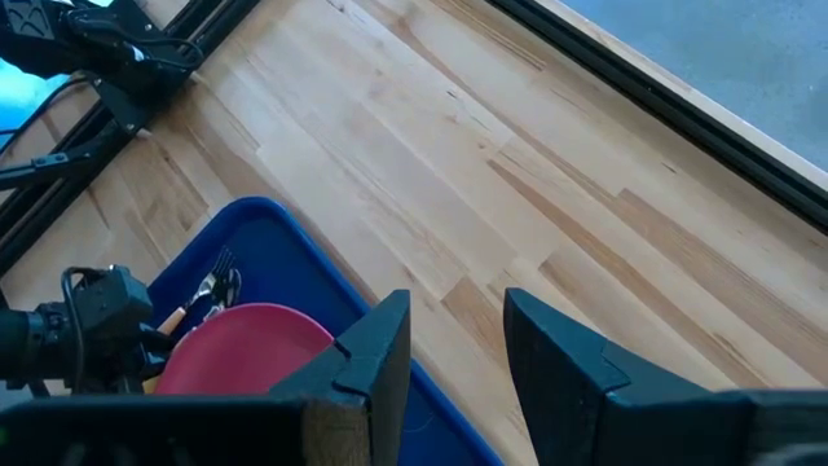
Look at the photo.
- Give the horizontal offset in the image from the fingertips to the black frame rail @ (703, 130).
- 24.6 centimeters right.
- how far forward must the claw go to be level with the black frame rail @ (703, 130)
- About 29.5 centimeters.
